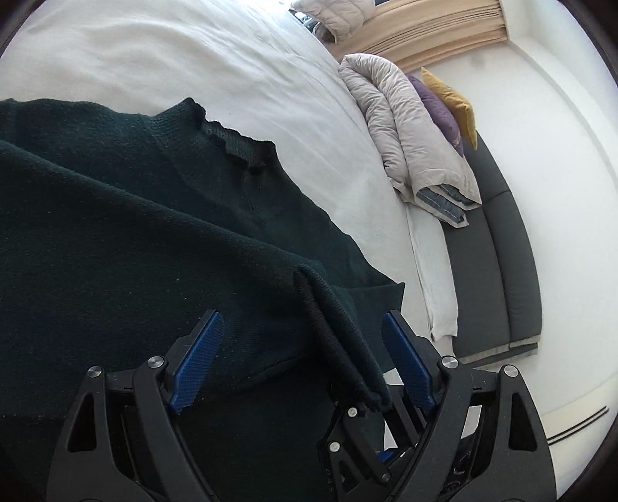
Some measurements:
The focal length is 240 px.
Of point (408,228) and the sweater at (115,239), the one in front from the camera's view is the sweater at (115,239).
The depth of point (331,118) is 48.0 cm.
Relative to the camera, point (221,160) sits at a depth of 16.7 cm.
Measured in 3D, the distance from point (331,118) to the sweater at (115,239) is 51.4 cm.
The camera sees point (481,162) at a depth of 116.0 cm.
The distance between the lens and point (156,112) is 13.4 cm.
